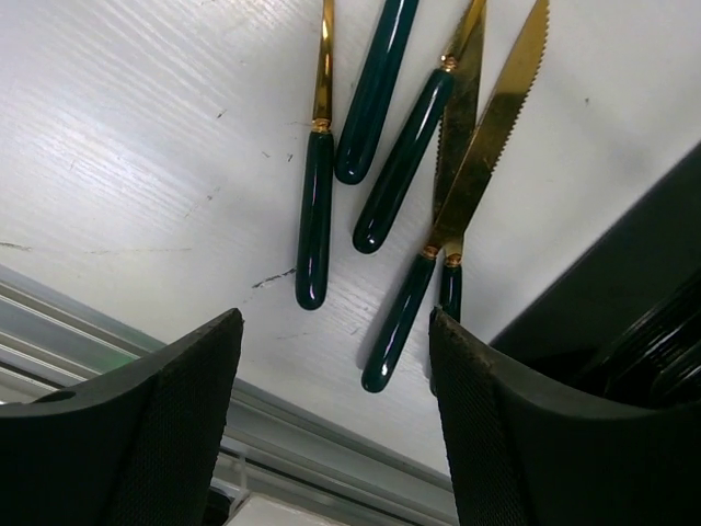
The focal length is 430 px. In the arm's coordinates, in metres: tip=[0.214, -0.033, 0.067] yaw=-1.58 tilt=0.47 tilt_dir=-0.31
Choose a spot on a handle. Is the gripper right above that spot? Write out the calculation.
Handle: pixel (383, 205)
Going straight down, the gripper lands at: (321, 258)
Offset right in the picture ≈ 0.028 m
Offset up in the picture ≈ 0.023 m
Picture right, in the arm's axes = (cos(yaw), sin(yaw)) = (cos(-1.58), sin(-1.58)) = (-0.009, -1.000)
Picture up, in the arm's axes = (-sin(yaw), cos(yaw)) = (1.000, -0.009)
Move = offset right · picture right + offset up · picture up = 0.028 · (-0.009, -1.000) + 0.023 · (1.000, -0.009) = (0.023, -0.028) m
Goal = tip + move = (0.214, -0.033) + (0.023, -0.028) = (0.237, -0.061) m
Length of the move = √(0.023² + (-0.028)²) = 0.036 m
Lined up (within 0.02 m)? 0.036 ≥ 0.02, so no
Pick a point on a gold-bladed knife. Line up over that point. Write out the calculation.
Gold-bladed knife: pixel (475, 164)
Going straight down, the gripper lands at: (321, 258)
Offset right in the picture ≈ 0.070 m
Offset up in the picture ≈ 0.039 m
Picture right, in the arm's axes = (cos(yaw), sin(yaw)) = (cos(-1.58), sin(-1.58)) = (-0.009, -1.000)
Picture up, in the arm's axes = (-sin(yaw), cos(yaw)) = (1.000, -0.009)
Move = offset right · picture right + offset up · picture up = 0.070 · (-0.009, -1.000) + 0.039 · (1.000, -0.009) = (0.038, -0.070) m
Goal = tip + move = (0.214, -0.033) + (0.038, -0.070) = (0.252, -0.103) m
Length of the move = √(0.038² + (-0.070)²) = 0.080 m
Already lined up (within 0.02 m)? 0.080 ≥ 0.02, so no
